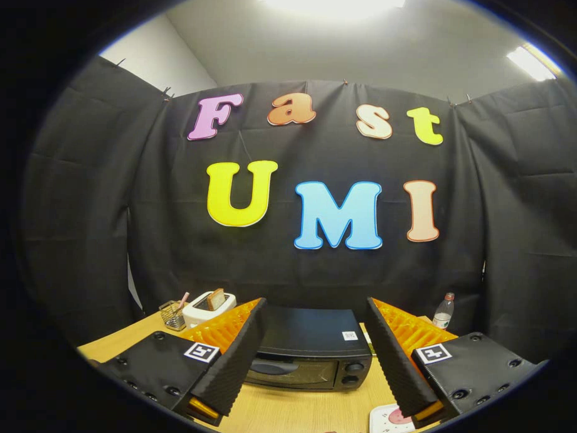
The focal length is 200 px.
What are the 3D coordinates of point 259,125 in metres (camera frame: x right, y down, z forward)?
(-0.152, -0.481, 0.844)

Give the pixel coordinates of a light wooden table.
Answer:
[292, 415]

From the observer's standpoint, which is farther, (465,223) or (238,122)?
(238,122)

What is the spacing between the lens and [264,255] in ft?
2.504

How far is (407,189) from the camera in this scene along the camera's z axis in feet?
2.437

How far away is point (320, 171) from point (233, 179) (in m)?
0.359

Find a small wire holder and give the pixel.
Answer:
[172, 314]

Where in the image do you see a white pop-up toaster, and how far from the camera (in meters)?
(202, 311), 0.465 meters

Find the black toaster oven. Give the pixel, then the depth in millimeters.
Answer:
[308,352], 289 millimeters

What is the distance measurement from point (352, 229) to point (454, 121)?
99.3 centimetres

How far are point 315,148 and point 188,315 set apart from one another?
2.730 feet

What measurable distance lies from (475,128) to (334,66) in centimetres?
110.3

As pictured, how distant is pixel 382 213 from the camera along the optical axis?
2.451 feet

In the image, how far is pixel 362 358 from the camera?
255 mm

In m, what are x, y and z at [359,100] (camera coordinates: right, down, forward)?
(0.338, -0.697, 0.836)

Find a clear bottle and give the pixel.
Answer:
(444, 311)

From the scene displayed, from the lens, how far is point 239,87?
35.34 inches

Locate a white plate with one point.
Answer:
[383,421]

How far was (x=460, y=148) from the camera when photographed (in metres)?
0.691

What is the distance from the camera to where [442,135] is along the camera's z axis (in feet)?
2.492

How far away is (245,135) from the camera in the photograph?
840 millimetres
